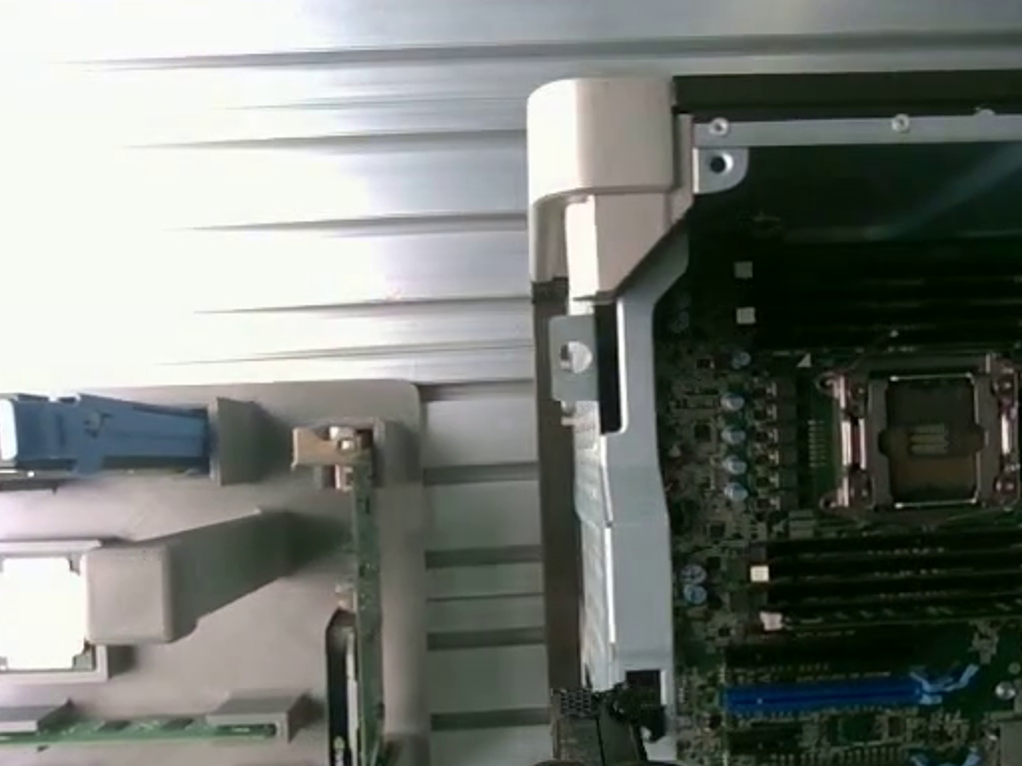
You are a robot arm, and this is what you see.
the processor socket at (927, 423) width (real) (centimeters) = 8
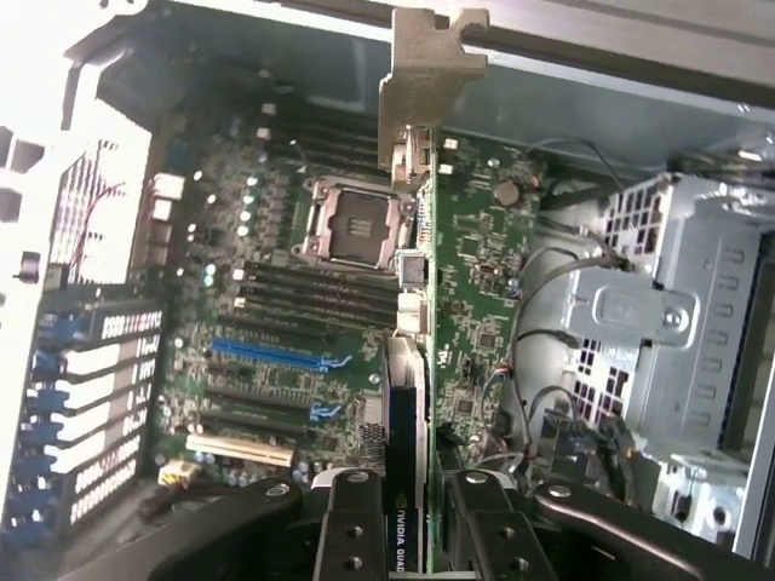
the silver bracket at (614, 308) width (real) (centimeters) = 5
